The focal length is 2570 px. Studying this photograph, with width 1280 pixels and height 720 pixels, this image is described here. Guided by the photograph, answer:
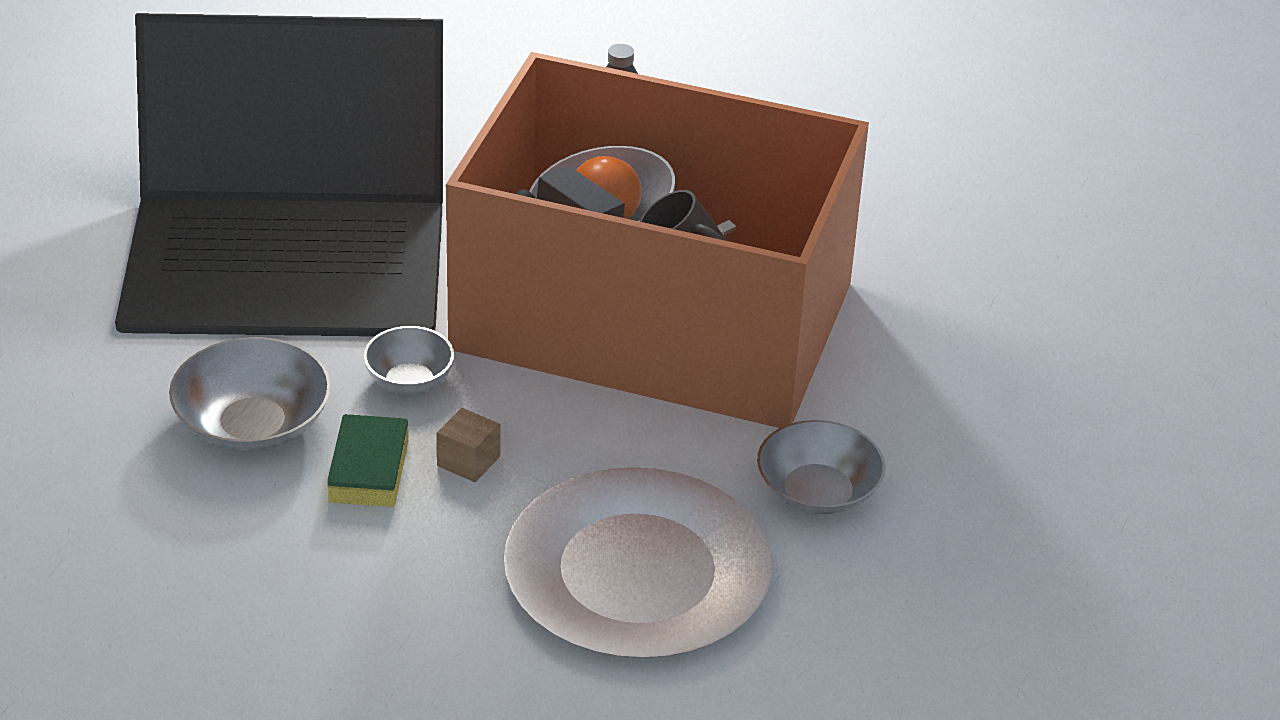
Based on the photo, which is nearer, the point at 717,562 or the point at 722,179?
the point at 717,562

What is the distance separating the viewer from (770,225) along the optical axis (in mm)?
2844

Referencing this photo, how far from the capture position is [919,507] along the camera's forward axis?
2599 mm

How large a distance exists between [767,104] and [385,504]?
0.60 meters

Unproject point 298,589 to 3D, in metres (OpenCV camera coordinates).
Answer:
(-0.329, 0.221, 2.479)

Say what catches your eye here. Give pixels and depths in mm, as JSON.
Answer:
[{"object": "bowl", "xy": [821, 466], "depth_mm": 2634}]

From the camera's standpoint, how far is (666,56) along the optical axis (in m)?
3.21

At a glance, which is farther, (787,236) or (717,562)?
(787,236)

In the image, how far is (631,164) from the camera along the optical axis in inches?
109.70

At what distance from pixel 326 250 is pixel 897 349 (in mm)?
642

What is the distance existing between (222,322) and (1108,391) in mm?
951

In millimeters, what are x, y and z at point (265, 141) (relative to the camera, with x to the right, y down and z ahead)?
(-424, -247, 2912)

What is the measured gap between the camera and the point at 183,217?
289.9cm

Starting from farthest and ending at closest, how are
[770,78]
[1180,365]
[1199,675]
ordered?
1. [770,78]
2. [1180,365]
3. [1199,675]

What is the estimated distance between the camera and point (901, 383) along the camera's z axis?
274.5 centimetres

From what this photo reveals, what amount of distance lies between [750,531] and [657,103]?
51.8cm

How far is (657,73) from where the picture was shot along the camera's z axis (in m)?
3.18

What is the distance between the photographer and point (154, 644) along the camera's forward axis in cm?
241.7
